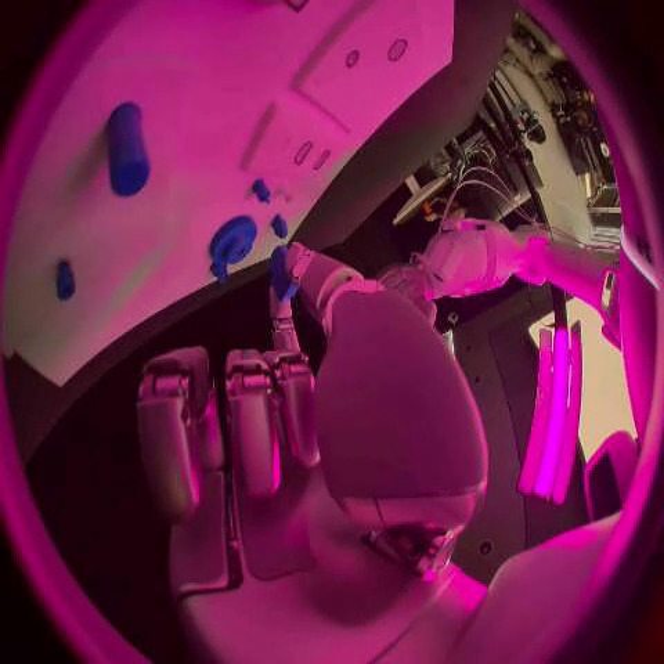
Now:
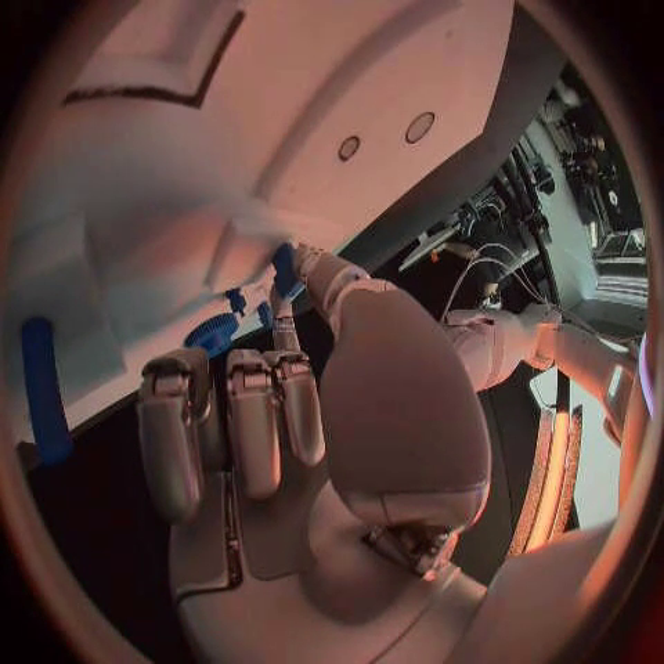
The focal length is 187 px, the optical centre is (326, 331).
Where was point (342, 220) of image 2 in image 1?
[346, 126]
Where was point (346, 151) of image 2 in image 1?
[350, 60]
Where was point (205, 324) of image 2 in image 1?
[231, 223]
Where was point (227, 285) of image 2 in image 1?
[259, 168]
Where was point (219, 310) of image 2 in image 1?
[243, 209]
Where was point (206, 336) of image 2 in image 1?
[232, 233]
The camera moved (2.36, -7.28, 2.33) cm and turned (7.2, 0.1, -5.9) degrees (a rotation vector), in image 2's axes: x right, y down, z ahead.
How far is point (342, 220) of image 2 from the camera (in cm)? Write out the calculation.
Same point in image 1: (346, 126)
Lens distortion: too large to triangulate
Depth by eye: about 14.7 cm
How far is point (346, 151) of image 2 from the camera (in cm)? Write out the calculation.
Same point in image 1: (350, 60)
Lens distortion: too large to triangulate
Depth by eye: about 7.6 cm
